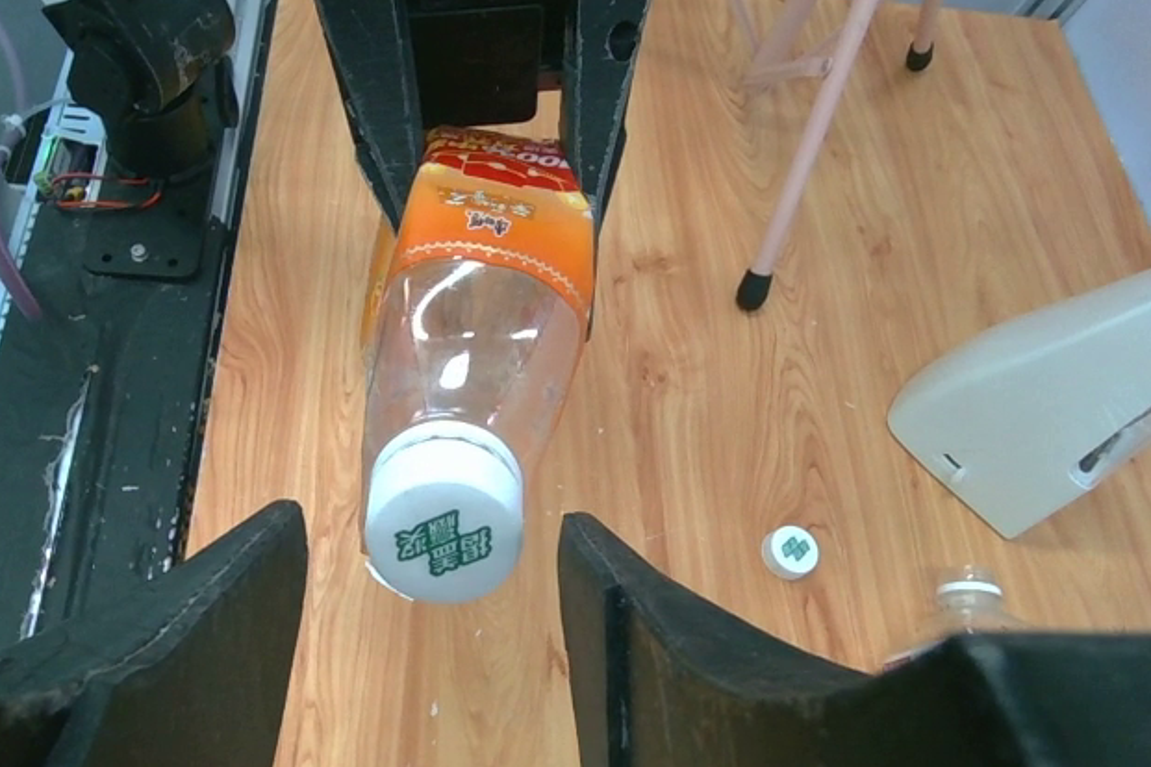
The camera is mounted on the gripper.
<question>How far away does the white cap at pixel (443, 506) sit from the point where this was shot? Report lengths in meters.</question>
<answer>0.141 meters</answer>
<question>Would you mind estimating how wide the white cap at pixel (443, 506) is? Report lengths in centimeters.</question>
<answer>2.8 centimeters</answer>
